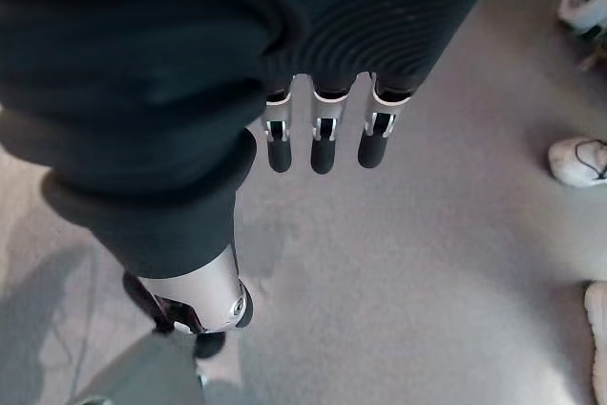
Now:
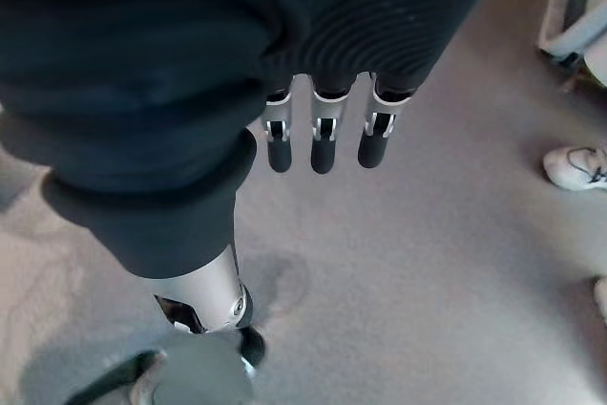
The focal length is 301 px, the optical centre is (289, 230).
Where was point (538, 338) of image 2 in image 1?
[520, 345]
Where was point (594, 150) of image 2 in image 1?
[605, 143]
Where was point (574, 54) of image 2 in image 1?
[596, 28]
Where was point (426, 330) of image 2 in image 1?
[404, 337]
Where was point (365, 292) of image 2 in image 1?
[343, 298]
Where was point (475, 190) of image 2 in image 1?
[471, 186]
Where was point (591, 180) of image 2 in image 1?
[598, 177]
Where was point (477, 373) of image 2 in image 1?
[453, 381]
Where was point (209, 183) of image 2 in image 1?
on the gripper
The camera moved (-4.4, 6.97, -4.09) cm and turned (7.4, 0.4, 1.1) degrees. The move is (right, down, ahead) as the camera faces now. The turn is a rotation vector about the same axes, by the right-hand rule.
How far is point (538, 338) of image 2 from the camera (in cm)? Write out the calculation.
Match in image 1: (520, 345)
Lens distortion: small
With the camera's turn undone = (520, 345) rotated by (-7.4, -0.4, -1.1) degrees = (533, 387)
Shift in y = 387 − 338 = 49 px
Pixels from centre = 387 − 230 = 157 px
Depth = (focal length × move down − pixels from centre × move ahead) / shift = (301 × 6.97 − 157 × (-4.09)) / 49 = (2097.97 − (-642.13)) / 49 = 2740.1 / 49 = 55.9 cm
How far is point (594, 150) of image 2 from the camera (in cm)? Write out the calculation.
Match in image 1: (605, 143)
Lens distortion: small
With the camera's turn undone = (605, 143) rotated by (-7.4, -0.4, -1.1) degrees = (590, 179)
Shift in y = 179 − 150 = 29 px
Pixels from centre = 179 − 230 = -51 px
Depth = (focal length × move down − pixels from centre × move ahead) / shift = (301 × 6.97 − (-51) × (-4.09)) / 29 = (2097.97 − 208.59) / 29 = 1889.38 / 29 = 65.2 cm
